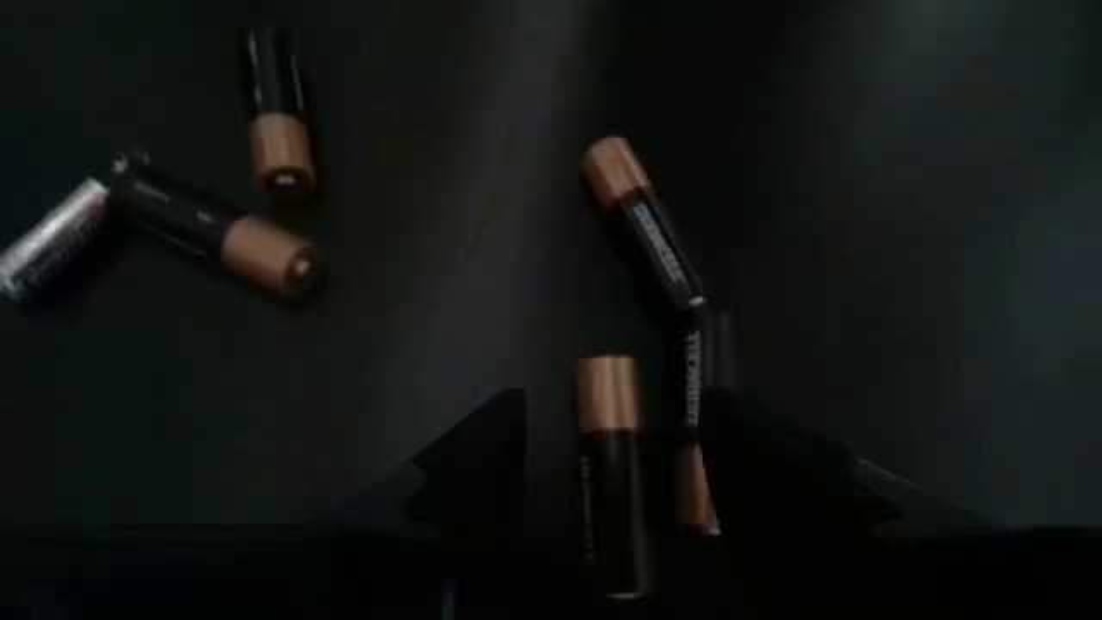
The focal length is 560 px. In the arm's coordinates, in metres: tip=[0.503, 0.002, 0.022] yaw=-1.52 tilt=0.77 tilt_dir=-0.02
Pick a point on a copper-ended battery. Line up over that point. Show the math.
Copper-ended battery: at (610, 465)
Going straight down, the gripper lands at: (601, 420)
Gap right in the image ≈ 0.003 m
Gap up in the image ≈ -0.009 m
Image right, in the arm's axes = (cos(yaw), sin(yaw)) = (cos(-1.52), sin(-1.52)) = (0.051, -0.999)
Image up, in the arm's axes = (-sin(yaw), cos(yaw)) = (0.999, 0.051)
Move = gap right × image right + gap up × image up = 0.003 × (0.051, -0.999) + (-0.009) × (0.999, 0.051) = (-0.009, -0.003) m
New position = tip + move = (0.503, 0.002) + (-0.009, -0.003) = (0.494, -0.001) m
Length of the move = √((-0.009)² + (-0.003)²) = 0.009 m
Lined up before the move (within 0.02 m)? 0.009 < 0.02, so yes
